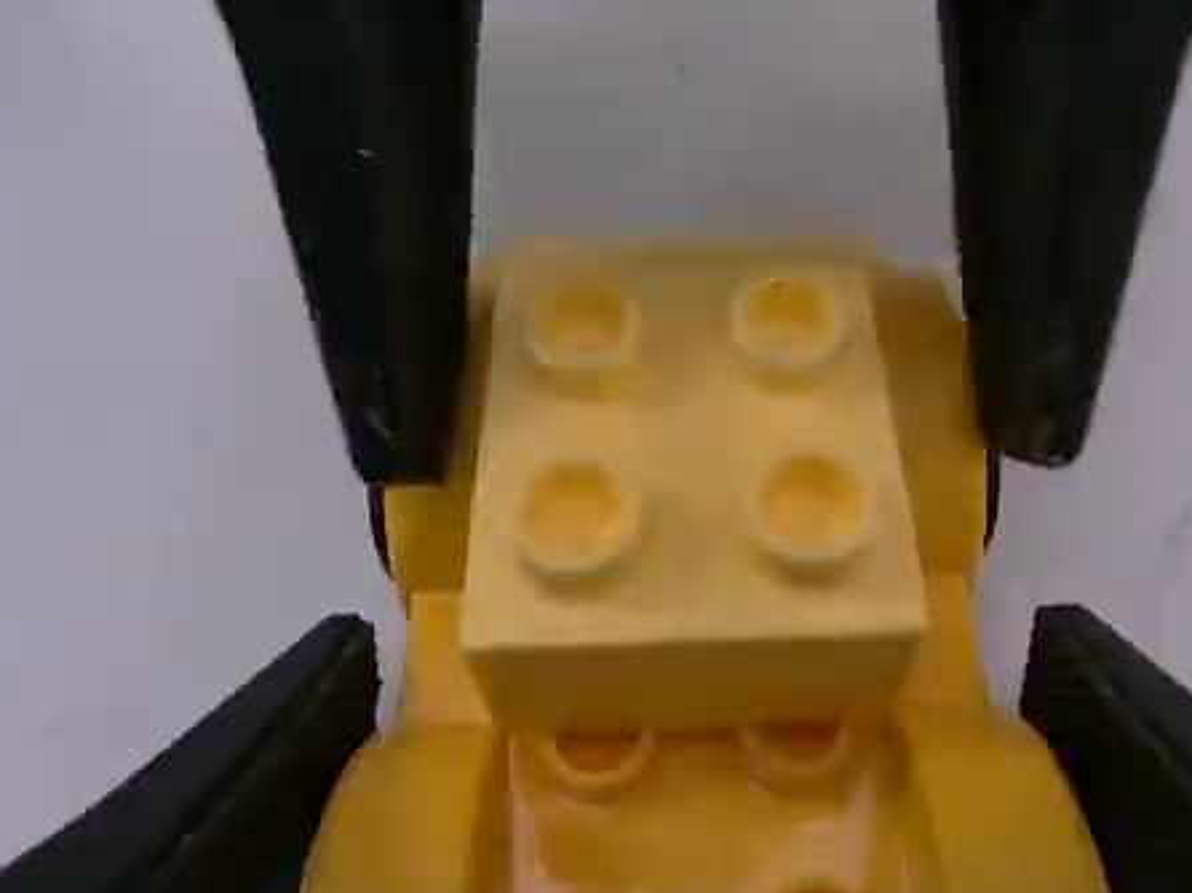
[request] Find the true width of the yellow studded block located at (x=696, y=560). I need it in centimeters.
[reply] about 3.2 cm
